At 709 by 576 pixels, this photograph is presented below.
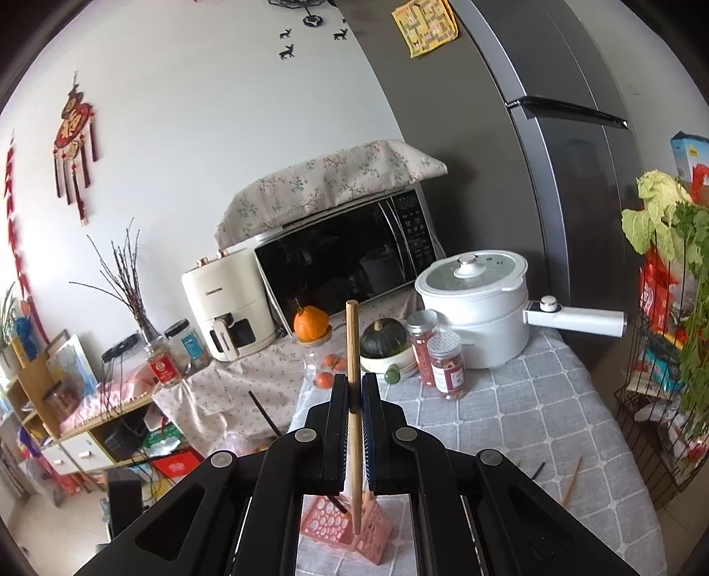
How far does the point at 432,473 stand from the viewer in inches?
2.24

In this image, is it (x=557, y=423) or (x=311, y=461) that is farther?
(x=557, y=423)

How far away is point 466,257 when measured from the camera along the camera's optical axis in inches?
19.47

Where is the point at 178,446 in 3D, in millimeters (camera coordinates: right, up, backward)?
(-615, -464, -710)

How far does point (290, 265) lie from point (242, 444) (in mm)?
522

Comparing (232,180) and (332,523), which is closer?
(332,523)

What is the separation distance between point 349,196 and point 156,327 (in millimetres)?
880

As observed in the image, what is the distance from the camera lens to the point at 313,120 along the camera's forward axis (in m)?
0.80

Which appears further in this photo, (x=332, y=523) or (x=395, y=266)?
(x=395, y=266)

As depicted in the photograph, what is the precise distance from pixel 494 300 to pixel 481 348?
99 millimetres

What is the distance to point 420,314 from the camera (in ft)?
1.59

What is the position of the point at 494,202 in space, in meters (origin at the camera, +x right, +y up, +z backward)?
(0.367, 0.291, -0.619)

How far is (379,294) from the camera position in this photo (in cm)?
72.2

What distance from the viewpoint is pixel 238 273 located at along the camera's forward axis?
2.246 feet

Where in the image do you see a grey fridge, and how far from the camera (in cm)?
(566, 186), 41.0 cm

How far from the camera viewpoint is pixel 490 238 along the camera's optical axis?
0.71 meters

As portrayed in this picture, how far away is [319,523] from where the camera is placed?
250 millimetres

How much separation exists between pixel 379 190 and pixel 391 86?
0.54 m
